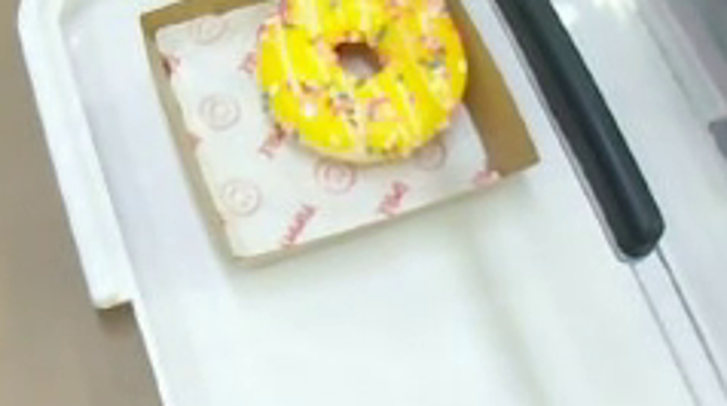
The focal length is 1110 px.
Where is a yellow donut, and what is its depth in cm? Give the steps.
Location: (349, 117)
Edges: (258, 65), (465, 65)
Apparent span = 465 - 258 = 207 px
Physical span ≈ 9.3 cm
Depth = focal length * physical span / apparent span = 1110 * 9.3 / 207 = 49.9 cm
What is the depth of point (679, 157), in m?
0.309
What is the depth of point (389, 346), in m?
0.462
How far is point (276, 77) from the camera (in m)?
0.485
